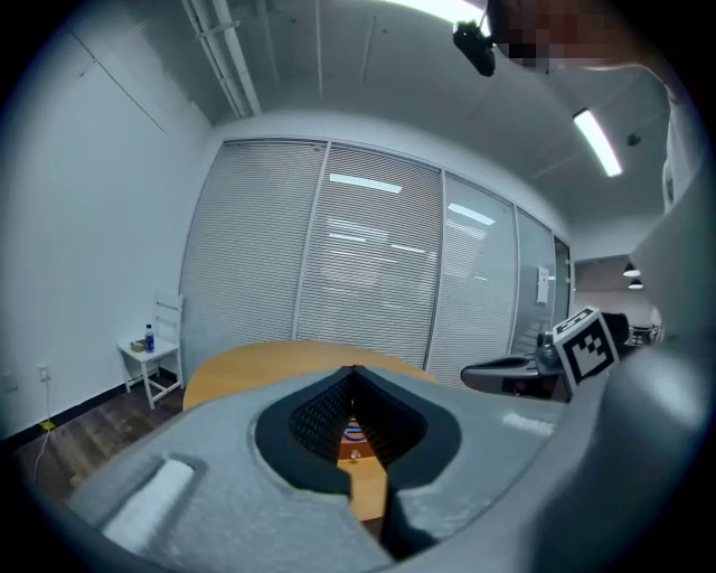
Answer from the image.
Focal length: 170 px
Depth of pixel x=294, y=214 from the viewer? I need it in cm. About 125 cm
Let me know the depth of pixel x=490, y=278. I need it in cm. About 148 cm
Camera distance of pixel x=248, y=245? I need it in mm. About 1192 mm
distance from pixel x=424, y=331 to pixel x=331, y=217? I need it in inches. About 48 in
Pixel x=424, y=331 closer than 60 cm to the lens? No
